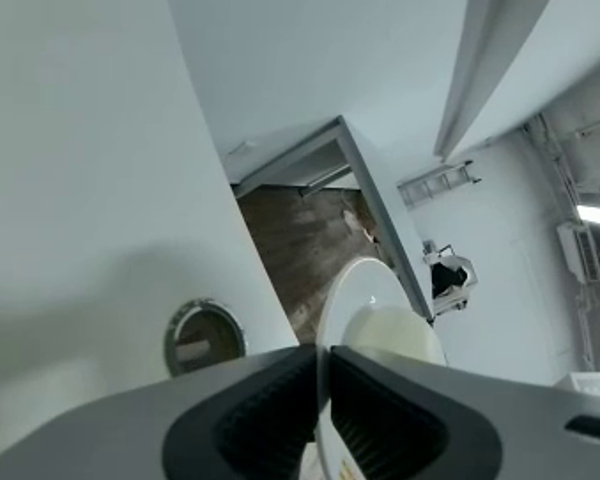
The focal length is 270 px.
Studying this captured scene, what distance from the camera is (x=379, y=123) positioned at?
1400 mm

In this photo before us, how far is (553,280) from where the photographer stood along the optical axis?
3.586 m

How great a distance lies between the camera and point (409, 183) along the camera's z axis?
449.5 cm

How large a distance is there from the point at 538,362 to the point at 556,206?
116.86 inches

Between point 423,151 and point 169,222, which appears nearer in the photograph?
point 169,222

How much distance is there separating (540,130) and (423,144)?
2.488 m

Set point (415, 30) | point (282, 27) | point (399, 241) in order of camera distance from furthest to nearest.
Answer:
point (399, 241), point (415, 30), point (282, 27)

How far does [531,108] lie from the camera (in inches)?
81.27

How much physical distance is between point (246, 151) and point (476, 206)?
4.445 m

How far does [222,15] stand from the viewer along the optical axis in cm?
40.6

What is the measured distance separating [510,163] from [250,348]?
525.2 cm

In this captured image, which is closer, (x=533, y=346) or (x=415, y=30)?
(x=415, y=30)

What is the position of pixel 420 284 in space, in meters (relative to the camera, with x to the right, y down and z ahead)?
(0.532, 0.204, 1.115)

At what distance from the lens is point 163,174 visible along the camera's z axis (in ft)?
0.637

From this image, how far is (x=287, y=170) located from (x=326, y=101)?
68.4 centimetres

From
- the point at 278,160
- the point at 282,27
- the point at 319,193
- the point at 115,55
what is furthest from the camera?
the point at 319,193

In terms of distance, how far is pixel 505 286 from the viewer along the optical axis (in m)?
3.975

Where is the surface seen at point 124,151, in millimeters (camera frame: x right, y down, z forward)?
(-127, -61, 169)

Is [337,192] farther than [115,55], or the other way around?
[337,192]

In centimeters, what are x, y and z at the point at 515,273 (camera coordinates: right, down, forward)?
(379.1, 66.3, 387.6)

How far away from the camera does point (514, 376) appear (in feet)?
13.032

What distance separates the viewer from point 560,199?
336.6 cm

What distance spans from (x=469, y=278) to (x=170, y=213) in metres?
3.072
